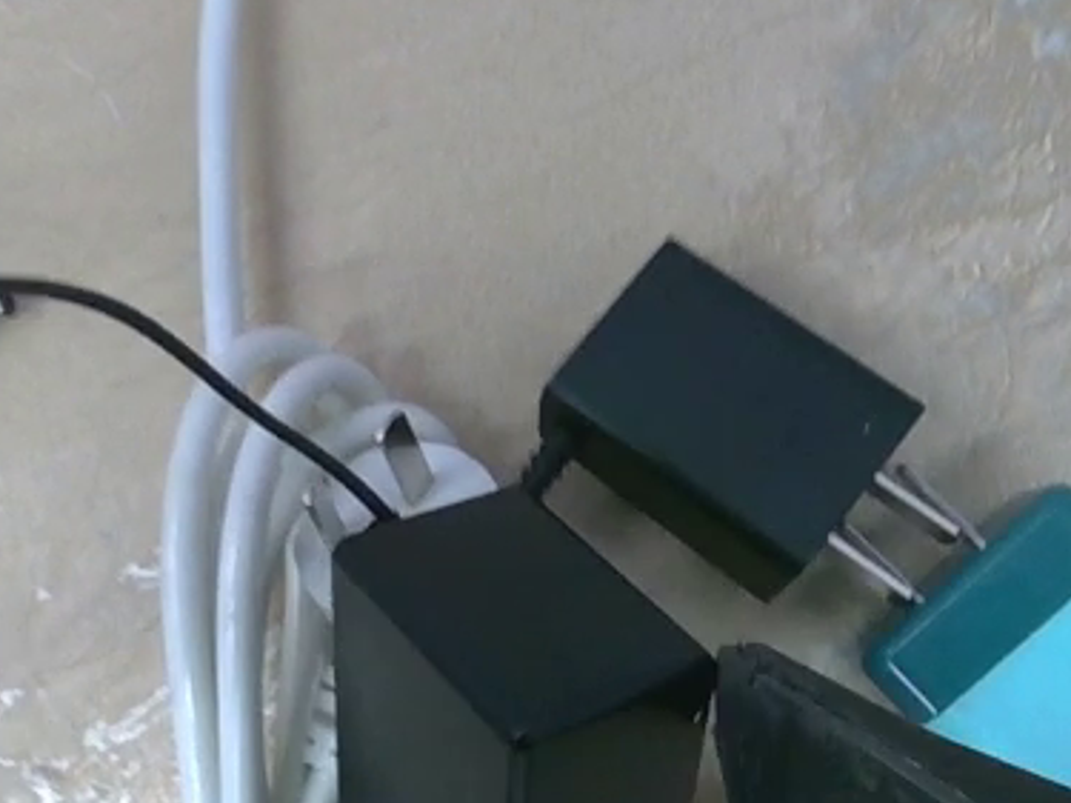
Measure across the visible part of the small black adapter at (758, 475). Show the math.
Actual size ~ 3.9 cm
Edge pixels: (703, 559), (841, 349)
Apparent size = sqrt((841 - 703)**2 + (559 - 349)**2) = 251 px
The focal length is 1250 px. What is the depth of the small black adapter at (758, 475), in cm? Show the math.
Distance from the camera = focal length * actual size / apparent size = 1250 * 3.9 / 251 = 19.4 cm
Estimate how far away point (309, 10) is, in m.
0.246
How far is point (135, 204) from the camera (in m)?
0.252
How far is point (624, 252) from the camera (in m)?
0.225
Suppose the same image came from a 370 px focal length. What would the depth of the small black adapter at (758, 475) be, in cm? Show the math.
Distance from the camera = focal length * actual size / apparent size = 370 * 3.9 / 251 = 5.7 cm
